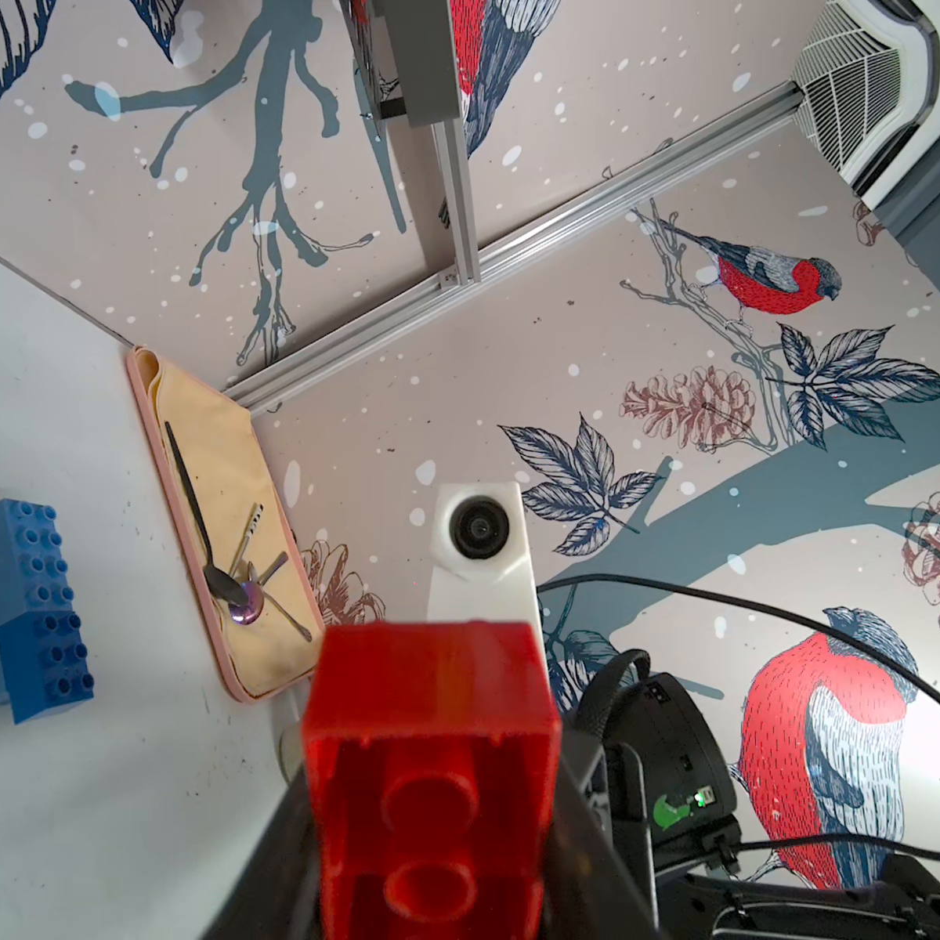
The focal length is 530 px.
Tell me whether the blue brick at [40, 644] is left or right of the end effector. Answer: Left
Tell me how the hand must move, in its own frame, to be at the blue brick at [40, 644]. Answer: Left 0.199 m, down 0.117 m, forward 0.142 m
